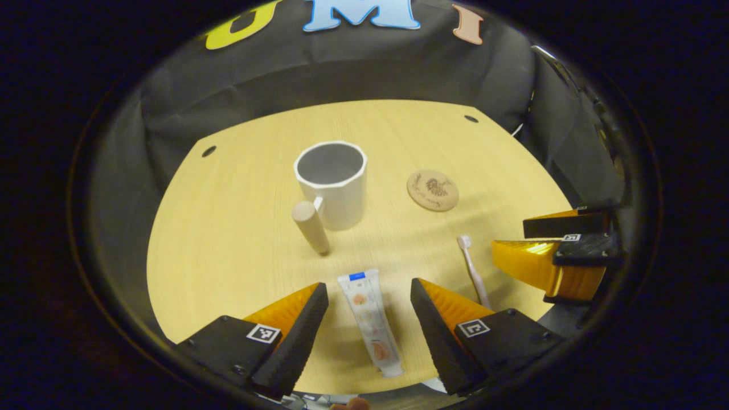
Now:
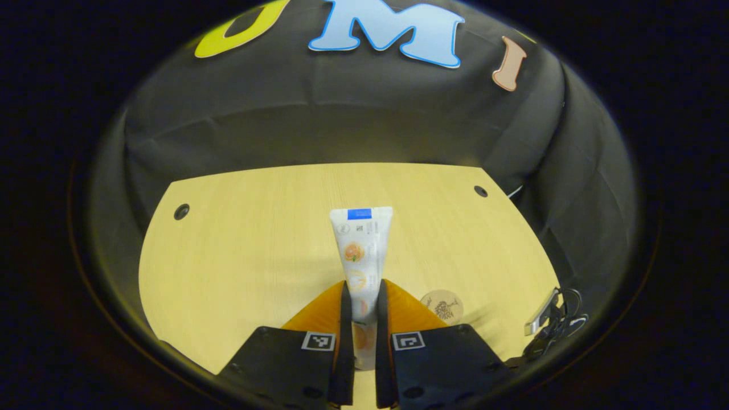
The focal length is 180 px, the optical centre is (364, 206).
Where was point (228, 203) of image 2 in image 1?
[251, 135]
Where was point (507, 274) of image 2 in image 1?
[509, 173]
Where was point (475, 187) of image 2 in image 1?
[465, 116]
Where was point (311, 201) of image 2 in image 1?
[319, 122]
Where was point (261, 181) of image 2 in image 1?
[278, 120]
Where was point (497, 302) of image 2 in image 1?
[505, 192]
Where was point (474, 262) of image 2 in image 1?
[469, 156]
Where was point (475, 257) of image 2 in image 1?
[469, 152]
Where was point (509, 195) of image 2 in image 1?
[508, 135]
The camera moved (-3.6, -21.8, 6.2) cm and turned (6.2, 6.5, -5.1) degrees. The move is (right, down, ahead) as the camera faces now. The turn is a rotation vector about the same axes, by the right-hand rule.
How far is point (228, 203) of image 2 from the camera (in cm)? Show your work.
Same point in image 1: (251, 135)
Lens distortion: too large to triangulate
Depth ≈ 34.7 cm
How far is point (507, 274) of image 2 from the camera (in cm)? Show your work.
Same point in image 1: (509, 173)
Lens distortion: too large to triangulate
Depth ≈ 31.7 cm
